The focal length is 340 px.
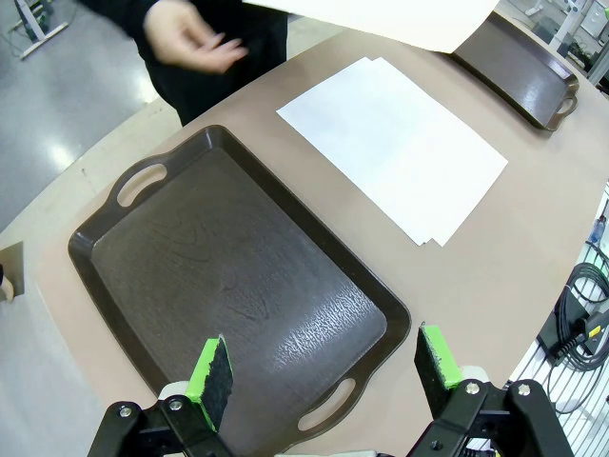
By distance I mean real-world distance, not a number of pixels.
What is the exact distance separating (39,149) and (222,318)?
178.7cm

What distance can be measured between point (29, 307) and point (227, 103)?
1401 millimetres

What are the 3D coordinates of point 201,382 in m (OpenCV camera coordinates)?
(-0.036, 0.046, 0.104)

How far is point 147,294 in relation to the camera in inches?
15.98

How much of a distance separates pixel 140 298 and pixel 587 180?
2.630 ft

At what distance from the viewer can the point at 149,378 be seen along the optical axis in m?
0.361

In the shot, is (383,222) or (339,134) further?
(339,134)

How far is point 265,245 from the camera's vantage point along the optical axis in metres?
0.433

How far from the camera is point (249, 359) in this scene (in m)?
0.388

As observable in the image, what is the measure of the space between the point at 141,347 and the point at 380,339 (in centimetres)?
29.8

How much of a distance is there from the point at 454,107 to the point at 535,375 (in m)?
0.548

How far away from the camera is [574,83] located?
0.567 meters

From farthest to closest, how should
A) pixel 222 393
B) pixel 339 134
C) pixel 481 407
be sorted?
pixel 339 134 > pixel 222 393 > pixel 481 407

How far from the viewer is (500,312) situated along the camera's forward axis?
0.423 metres

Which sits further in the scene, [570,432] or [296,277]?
[570,432]

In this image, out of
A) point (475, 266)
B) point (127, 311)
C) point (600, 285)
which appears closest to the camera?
point (127, 311)

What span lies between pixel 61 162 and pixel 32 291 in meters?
0.659

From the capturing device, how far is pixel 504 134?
1.718 ft

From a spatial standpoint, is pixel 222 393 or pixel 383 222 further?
pixel 383 222

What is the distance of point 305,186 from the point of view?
1.530 ft

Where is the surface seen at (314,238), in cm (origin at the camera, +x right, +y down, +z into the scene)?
(0.7, -0.8, 43.6)

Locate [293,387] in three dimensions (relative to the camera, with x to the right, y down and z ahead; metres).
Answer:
(-0.018, 0.167, 0.380)

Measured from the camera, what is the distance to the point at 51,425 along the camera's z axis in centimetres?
101.2
